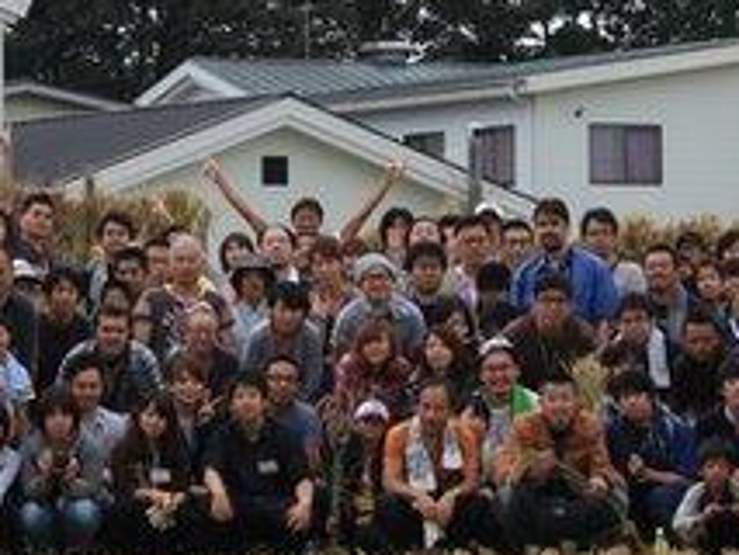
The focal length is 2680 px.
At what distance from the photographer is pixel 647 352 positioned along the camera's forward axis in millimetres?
13763

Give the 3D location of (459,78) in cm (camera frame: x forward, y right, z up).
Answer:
(4157, 140, 310)

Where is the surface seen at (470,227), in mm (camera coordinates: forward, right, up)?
(14967, 560, 281)

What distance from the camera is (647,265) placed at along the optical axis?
47.2 ft

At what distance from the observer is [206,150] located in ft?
111

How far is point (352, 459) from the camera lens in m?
13.5

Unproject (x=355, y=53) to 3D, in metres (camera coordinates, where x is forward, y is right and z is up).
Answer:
(54.07, -0.28, 4.53)

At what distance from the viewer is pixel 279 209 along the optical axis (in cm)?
3432

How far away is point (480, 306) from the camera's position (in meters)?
14.4

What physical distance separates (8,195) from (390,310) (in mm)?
7636

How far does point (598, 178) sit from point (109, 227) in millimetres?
25913

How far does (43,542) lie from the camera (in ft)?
42.5

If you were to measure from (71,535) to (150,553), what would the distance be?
0.43m

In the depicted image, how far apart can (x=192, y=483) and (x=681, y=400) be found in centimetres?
255

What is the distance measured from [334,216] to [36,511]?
71.9ft

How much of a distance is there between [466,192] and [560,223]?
20.2 m

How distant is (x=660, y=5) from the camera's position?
55513 mm

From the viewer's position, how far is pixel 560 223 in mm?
14393
